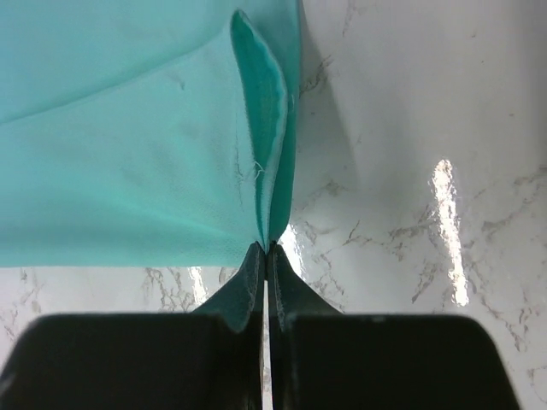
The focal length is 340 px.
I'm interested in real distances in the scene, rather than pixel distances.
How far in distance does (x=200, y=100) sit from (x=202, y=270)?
11.0 cm

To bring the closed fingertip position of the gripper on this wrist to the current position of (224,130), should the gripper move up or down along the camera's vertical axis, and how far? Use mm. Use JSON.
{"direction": "up", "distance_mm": 64}

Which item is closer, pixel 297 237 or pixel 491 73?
pixel 491 73

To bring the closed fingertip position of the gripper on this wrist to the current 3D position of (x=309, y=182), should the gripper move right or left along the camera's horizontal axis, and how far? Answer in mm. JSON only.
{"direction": "right", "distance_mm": 23}

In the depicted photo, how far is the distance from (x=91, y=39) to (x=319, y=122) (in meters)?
0.162

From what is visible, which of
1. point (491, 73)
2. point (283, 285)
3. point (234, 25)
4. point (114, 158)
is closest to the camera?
point (283, 285)

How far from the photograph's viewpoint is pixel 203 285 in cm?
22.8

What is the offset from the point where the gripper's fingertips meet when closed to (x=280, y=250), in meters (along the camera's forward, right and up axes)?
(-0.014, 0.005, 0.003)

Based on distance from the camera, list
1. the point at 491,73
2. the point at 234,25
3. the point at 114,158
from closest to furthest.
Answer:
the point at 491,73
the point at 234,25
the point at 114,158

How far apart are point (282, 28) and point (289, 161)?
0.227 feet

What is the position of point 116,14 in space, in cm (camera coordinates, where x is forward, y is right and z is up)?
(20.6, -9.7, 11.9)

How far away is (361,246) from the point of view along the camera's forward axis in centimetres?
18.3

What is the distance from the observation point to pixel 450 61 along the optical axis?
5.91 inches

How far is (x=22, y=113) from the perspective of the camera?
0.816ft

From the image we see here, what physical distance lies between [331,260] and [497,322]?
0.087 meters

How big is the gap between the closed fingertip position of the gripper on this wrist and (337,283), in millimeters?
63

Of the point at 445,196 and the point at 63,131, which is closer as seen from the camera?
the point at 445,196

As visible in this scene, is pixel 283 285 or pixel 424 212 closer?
pixel 283 285

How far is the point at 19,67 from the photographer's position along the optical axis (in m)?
0.241

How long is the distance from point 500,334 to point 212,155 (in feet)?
0.591

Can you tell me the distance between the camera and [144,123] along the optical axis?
0.700ft

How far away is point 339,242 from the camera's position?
18.6cm

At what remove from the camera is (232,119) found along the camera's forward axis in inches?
7.46

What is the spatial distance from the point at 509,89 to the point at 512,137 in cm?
2.1

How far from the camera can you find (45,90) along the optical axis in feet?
0.778

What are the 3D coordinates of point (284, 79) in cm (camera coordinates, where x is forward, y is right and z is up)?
(17.4, 0.6, 6.6)

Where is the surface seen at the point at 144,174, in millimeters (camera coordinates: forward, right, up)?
(219, -84, 20)
